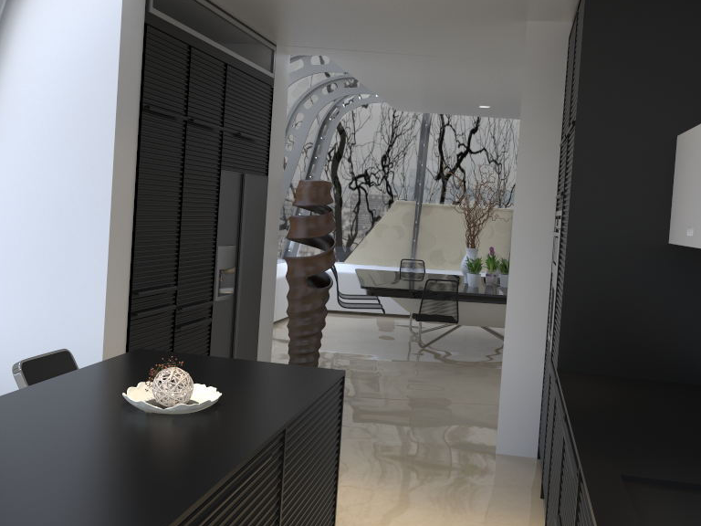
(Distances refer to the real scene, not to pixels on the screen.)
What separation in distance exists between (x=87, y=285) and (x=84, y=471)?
2.43m

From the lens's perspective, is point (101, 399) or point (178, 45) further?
point (178, 45)

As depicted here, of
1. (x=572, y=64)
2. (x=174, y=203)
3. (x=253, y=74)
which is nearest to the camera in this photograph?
(x=572, y=64)

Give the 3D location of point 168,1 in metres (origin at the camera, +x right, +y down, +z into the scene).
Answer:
(-1.23, -1.77, 5.44)

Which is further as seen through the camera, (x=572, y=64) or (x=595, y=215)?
(x=572, y=64)

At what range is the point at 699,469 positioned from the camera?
8.22ft

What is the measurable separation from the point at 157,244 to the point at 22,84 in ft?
3.87

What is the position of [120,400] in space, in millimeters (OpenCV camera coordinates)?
(-812, 485, 2886)

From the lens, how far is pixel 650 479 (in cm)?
239

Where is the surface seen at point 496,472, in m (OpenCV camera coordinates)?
(0.91, 1.31, 5.09)

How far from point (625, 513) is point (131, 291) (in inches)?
128

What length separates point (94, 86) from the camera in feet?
14.3

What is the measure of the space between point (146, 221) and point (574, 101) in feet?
8.26

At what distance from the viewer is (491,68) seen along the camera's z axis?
279 inches

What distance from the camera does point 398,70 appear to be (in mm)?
7540

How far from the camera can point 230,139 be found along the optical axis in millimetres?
5914

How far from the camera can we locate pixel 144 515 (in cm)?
188

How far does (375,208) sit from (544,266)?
7.02 metres

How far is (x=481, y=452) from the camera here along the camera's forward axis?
5504mm

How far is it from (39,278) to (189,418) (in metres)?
2.17

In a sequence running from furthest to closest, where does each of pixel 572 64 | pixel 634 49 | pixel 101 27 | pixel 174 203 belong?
pixel 174 203, pixel 572 64, pixel 101 27, pixel 634 49

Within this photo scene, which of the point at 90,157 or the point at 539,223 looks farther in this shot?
the point at 539,223

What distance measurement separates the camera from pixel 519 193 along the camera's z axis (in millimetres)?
5379
